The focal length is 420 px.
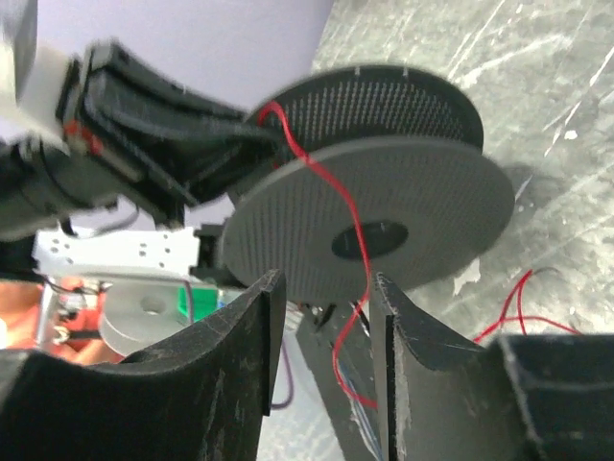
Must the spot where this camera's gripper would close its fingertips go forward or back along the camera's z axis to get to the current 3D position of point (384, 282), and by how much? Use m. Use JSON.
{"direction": "back", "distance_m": 0.026}

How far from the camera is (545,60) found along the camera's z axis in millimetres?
294

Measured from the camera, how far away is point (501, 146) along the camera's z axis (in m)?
0.320

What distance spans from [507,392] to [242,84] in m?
0.743

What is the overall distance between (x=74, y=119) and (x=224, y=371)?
18.9 cm

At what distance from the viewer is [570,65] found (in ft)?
0.904

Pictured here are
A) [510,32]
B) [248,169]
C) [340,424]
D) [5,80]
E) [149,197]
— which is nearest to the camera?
[5,80]

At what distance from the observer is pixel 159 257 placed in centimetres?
51.7

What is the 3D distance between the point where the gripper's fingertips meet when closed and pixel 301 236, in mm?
119

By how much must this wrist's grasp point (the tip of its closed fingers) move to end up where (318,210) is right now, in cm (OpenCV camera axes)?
(-0.1, -3.0, 9.6)

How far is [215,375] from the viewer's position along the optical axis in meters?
0.073

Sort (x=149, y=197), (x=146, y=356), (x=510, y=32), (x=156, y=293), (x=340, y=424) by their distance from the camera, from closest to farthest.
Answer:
1. (x=146, y=356)
2. (x=149, y=197)
3. (x=510, y=32)
4. (x=340, y=424)
5. (x=156, y=293)

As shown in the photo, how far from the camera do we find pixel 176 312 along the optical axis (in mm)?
941

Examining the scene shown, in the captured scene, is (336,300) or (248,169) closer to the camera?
(248,169)

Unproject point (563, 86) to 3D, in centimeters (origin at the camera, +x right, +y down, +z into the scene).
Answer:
(18.2, -10.2, 27.8)

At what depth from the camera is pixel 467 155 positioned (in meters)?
0.218

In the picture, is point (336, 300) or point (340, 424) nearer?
point (336, 300)

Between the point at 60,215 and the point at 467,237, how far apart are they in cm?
27.3

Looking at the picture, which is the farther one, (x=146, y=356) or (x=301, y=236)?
(x=301, y=236)

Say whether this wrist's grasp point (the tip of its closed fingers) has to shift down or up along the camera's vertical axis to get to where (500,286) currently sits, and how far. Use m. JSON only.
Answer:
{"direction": "down", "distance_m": 0.024}

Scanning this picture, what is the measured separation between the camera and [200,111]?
0.853 ft

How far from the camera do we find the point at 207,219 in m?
0.853

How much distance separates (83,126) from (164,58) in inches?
20.12

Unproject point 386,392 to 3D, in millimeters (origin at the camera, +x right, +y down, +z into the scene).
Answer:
(19, 39, 98)

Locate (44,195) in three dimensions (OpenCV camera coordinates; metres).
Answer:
(-0.159, -0.021, 0.266)

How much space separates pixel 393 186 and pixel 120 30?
22.92 inches

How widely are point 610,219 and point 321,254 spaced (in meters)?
0.184
